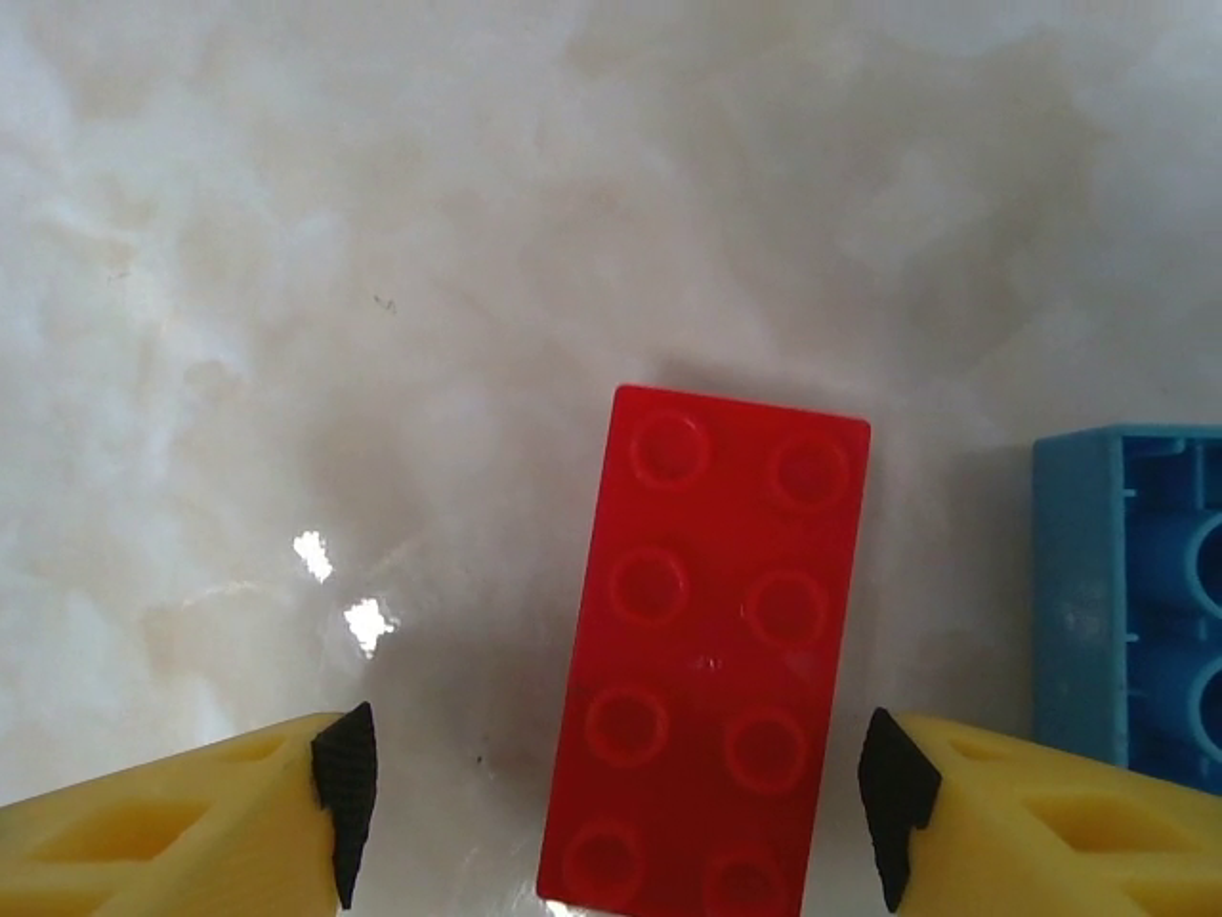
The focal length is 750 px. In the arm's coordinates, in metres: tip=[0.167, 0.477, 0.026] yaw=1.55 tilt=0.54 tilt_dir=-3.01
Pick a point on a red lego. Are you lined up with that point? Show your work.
Red lego: pixel (707, 652)
Spot straight below the gripper: (616, 750)
Offset right in the picture ≈ 0.012 m
Offset up in the picture ≈ 0.013 m
Picture right, in the arm's axes = (cos(yaw), sin(yaw)) = (cos(1.55), sin(1.55)) = (0.021, 1.000)
Picture up, in the arm's axes = (-sin(yaw), cos(yaw)) = (-1.000, 0.021)
Move = offset right × picture right + offset up × picture up = 0.012 × (0.021, 1.000) + 0.013 × (-1.000, 0.021) = (-0.013, 0.012) m
New position = tip + move = (0.167, 0.477) + (-0.013, 0.012) = (0.154, 0.489) m
Length of the move = √((-0.013)² + 0.012²) = 0.018 m
Lined up (within 0.02 m)? 0.018 < 0.02, so yes
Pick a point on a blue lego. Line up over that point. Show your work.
Blue lego: pixel (1137, 602)
Spot straight below the gripper: (616, 750)
Offset right in the picture ≈ 0.064 m
Offset up in the picture ≈ 0.018 m
Picture right, in the arm's axes = (cos(yaw), sin(yaw)) = (cos(1.55), sin(1.55)) = (0.021, 1.000)
Picture up, in the arm's axes = (-sin(yaw), cos(yaw)) = (-1.000, 0.021)
Move = offset right × picture right + offset up × picture up = 0.064 × (0.021, 1.000) + 0.018 × (-1.000, 0.021) = (-0.017, 0.064) m
New position = tip + move = (0.167, 0.477) + (-0.017, 0.064) = (0.150, 0.541) m
Length of the move = √((-0.017)² + 0.064²) = 0.066 m
Already lined up (within 0.02 m)? 0.066 ≥ 0.02, so no
